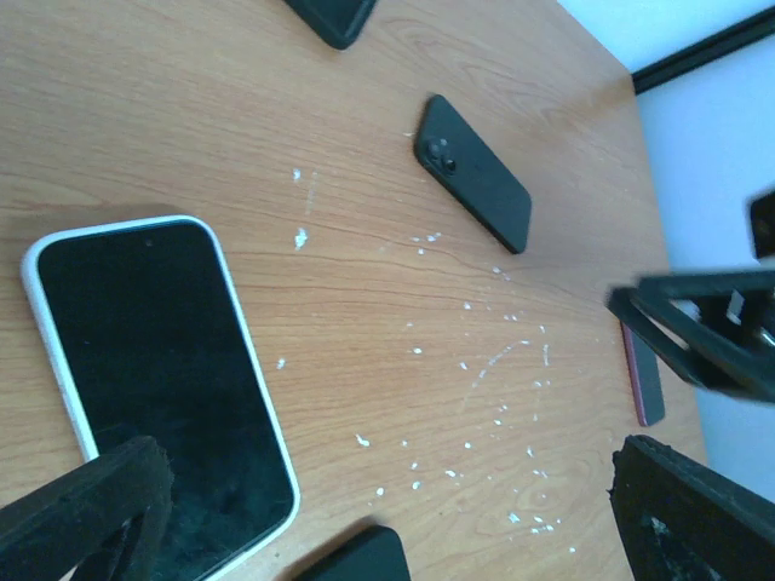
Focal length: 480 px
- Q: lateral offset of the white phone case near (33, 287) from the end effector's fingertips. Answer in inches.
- 5.1 in to the left
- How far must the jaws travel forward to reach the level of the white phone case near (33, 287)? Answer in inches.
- 3.2 in
